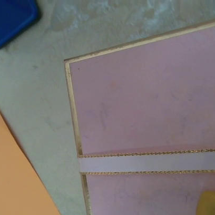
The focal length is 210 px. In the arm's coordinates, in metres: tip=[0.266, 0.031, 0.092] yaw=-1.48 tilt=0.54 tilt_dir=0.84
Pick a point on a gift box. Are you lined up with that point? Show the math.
Gift box: pixel (174, 105)
Going straight down, the gripper lands at: (109, 184)
Error right in the picture ≈ 0.032 m
Error up in the picture ≈ 0.042 m
Picture right, in the arm's axes = (cos(yaw), sin(yaw)) = (cos(-1.48), sin(-1.48)) = (0.091, -0.996)
Picture up, in the arm's axes = (-sin(yaw), cos(yaw)) = (0.996, 0.091)
Move = error right * picture right + error up * picture up = 0.032 * (0.091, -0.996) + 0.042 * (0.996, 0.091) = (0.045, -0.028) m
New position = tip + move = (0.266, 0.031) + (0.045, -0.028) = (0.311, 0.003) m
Distance to move = sqrt(0.045^2 + (-0.028)^2) = 0.053 m
Lined up (within 0.02 m)? 0.053 >= 0.02, so no
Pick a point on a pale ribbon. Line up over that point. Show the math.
Pale ribbon: pixel (174, 160)
Going straight down, the gripper lands at: (109, 184)
Error right in the picture ≈ 0.033 m
Error up in the picture ≈ 0.016 m
Picture right, in the arm's axes = (cos(yaw), sin(yaw)) = (cos(-1.48), sin(-1.48)) = (0.091, -0.996)
Picture up, in the arm's axes = (-sin(yaw), cos(yaw)) = (0.996, 0.091)
Move = error right * picture right + error up * picture up = 0.033 * (0.091, -0.996) + 0.016 * (0.996, 0.091) = (0.019, -0.031) m
New position = tip + move = (0.266, 0.031) + (0.019, -0.031) = (0.285, 0.000) m
Distance to move = sqrt(0.019^2 + (-0.031)^2) = 0.036 m
Lined up already (within 0.02 m)? 0.036 >= 0.02, so no
